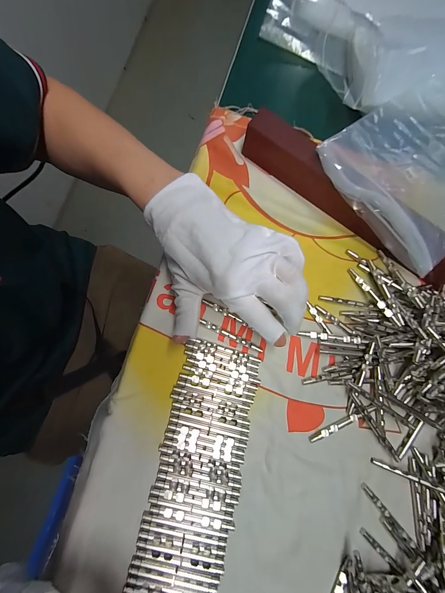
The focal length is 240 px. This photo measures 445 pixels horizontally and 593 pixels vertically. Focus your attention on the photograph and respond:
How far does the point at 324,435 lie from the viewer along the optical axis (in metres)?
0.212

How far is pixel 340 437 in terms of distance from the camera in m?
0.215

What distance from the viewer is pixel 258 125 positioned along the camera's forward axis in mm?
227

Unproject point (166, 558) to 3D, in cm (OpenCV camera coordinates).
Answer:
(-4.2, 19.9, 18.3)

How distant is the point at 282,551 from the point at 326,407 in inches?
4.57

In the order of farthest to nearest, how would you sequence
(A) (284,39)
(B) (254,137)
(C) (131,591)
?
1. (A) (284,39)
2. (B) (254,137)
3. (C) (131,591)

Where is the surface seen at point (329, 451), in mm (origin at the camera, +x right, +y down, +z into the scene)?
(93, 135, 210)

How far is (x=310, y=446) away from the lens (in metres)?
0.210

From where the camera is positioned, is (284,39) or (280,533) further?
(284,39)

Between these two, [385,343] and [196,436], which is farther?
[385,343]

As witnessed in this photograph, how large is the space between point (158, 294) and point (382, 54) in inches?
12.88

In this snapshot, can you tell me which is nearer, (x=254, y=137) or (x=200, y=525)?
(x=200, y=525)

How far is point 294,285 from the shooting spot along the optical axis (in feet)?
0.591

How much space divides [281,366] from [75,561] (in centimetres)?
21.5

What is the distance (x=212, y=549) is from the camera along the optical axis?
186 millimetres

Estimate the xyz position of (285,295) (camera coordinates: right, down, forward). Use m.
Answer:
(0.047, -0.001, 0.179)

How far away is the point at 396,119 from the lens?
0.243m

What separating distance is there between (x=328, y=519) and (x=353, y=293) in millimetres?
196

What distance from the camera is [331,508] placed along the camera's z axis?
0.657 feet

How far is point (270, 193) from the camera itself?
250 millimetres

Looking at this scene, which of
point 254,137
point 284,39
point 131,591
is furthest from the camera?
point 284,39

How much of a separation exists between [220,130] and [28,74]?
0.168 metres

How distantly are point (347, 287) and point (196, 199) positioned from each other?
0.170 m
